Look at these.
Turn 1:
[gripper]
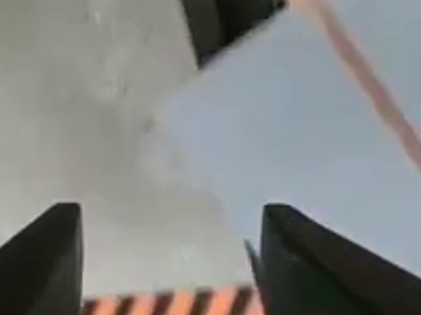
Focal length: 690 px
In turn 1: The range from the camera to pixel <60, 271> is 3.3 inches.
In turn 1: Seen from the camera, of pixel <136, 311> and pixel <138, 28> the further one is pixel <136, 311>.
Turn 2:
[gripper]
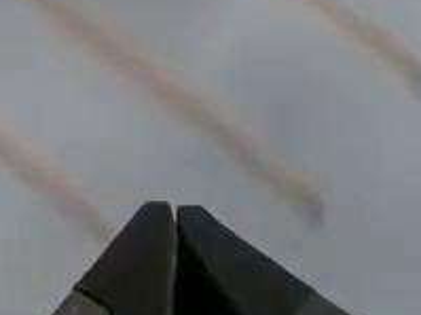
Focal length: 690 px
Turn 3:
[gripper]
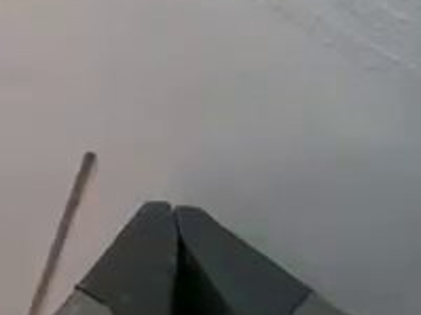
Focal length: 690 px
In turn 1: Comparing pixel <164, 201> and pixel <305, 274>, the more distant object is pixel <164, 201>.
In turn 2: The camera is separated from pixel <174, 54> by 5.7 inches.
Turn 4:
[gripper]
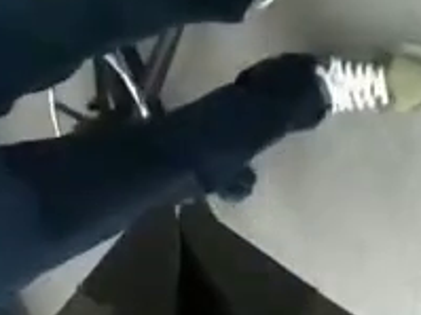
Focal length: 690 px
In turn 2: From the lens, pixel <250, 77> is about 5.7 inches away.
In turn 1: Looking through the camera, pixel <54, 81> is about 37.9 inches away.
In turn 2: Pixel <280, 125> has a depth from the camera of 5.7 inches.
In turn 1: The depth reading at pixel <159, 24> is 35.6 inches.
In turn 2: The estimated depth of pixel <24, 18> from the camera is 5.8 inches.
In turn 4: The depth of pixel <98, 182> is 34.9 inches.
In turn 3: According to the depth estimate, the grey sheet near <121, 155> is 4.5 inches from the camera.
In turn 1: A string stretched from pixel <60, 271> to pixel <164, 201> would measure 36.2 inches.
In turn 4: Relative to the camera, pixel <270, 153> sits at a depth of 56.3 inches.
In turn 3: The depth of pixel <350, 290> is 3.9 inches.
